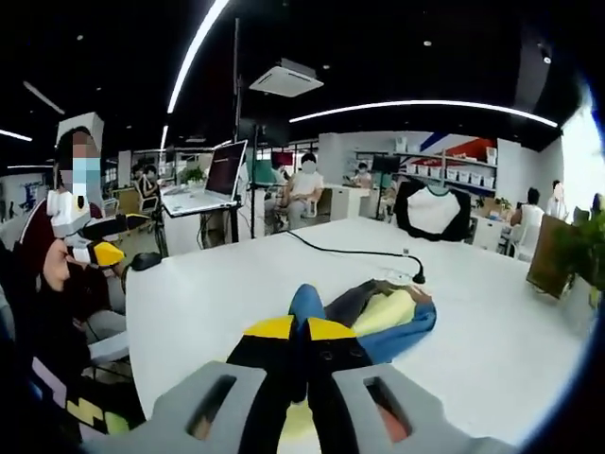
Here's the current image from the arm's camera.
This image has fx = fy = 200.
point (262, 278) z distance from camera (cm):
45.1
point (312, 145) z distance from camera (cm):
673.7
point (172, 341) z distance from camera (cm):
22.3
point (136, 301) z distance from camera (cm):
28.6
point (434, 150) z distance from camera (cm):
405.5
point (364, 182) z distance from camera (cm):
430.7
